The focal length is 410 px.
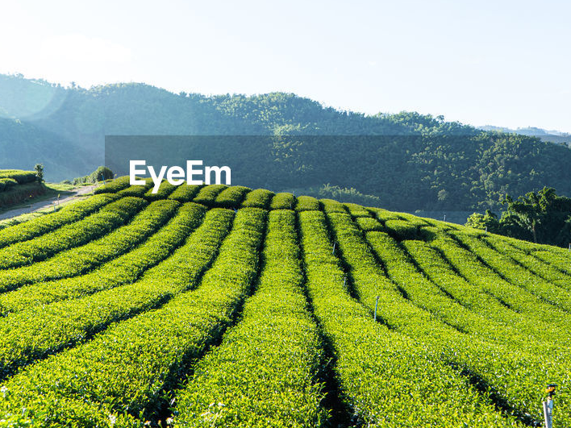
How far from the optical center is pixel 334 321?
1870 centimetres

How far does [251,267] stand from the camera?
2747 cm

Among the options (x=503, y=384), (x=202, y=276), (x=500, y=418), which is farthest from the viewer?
(x=202, y=276)

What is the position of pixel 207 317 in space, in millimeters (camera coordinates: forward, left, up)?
(17003, 3242, -4128)

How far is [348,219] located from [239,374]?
102ft

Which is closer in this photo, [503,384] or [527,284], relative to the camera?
[503,384]

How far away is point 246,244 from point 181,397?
71.8 ft

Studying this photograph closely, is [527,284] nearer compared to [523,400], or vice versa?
[523,400]

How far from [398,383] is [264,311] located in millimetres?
8339

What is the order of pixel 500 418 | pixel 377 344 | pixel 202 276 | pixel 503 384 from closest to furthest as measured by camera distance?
pixel 500 418 < pixel 503 384 < pixel 377 344 < pixel 202 276

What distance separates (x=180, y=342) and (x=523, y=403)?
9.92 m

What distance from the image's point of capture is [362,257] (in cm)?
3252

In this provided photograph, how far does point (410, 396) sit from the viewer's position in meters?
11.4

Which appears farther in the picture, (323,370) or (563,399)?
(323,370)

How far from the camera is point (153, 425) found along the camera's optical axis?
10908 mm

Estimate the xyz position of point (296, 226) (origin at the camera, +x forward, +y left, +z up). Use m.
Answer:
(39.72, -0.85, -1.11)

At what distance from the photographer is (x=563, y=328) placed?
21309mm

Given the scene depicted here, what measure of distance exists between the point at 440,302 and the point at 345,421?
522 inches

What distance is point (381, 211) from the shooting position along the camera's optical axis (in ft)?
162

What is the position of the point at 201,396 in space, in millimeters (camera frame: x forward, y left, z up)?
(10741, 2180, -4540)

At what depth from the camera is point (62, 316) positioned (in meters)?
15.7

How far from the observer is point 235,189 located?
50.8 metres

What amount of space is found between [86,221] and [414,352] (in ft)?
89.9
